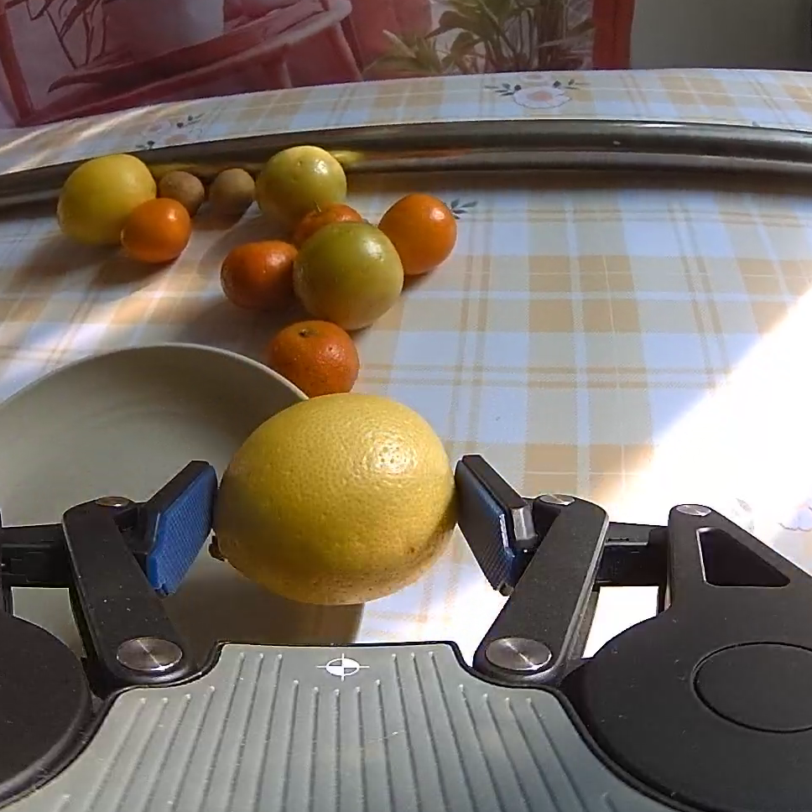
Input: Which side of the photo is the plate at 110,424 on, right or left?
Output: Left
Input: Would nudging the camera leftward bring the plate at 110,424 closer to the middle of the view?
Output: Yes
